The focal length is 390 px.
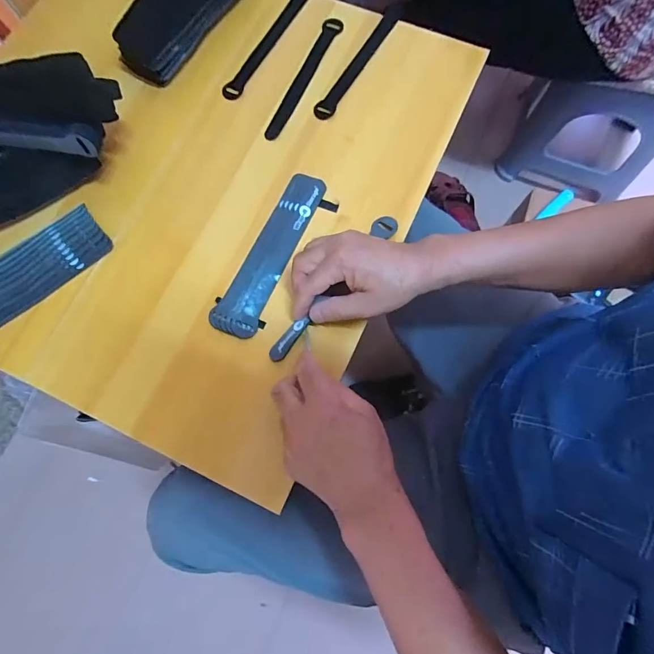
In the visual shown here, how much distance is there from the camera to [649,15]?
567 millimetres

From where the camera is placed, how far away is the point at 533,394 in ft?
1.085

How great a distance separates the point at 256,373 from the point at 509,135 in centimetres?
120.1

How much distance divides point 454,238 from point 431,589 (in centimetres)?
29.1

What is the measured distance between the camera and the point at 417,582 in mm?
287

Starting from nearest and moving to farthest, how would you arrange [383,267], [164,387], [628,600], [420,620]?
[628,600] → [420,620] → [383,267] → [164,387]

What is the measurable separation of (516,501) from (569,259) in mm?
216

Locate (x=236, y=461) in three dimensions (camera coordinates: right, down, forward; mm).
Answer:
(-88, 131, 377)

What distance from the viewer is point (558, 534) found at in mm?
264

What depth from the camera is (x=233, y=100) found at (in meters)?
0.476

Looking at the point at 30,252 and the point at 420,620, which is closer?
the point at 420,620

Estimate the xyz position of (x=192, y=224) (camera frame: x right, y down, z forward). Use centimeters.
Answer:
(-15.5, -11.8, 44.4)

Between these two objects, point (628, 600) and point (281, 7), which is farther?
point (281, 7)

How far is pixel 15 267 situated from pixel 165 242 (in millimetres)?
160

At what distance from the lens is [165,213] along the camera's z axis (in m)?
0.446

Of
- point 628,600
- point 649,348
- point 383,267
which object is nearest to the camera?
point 628,600

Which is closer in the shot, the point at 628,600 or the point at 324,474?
the point at 628,600

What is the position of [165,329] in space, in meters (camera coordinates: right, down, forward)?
(-0.167, 0.003, 0.399)

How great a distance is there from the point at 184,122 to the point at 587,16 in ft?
2.106

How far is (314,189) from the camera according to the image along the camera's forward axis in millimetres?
440

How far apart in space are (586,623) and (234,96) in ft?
1.910

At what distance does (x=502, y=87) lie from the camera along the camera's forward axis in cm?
106.2

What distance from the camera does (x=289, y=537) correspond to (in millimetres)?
384
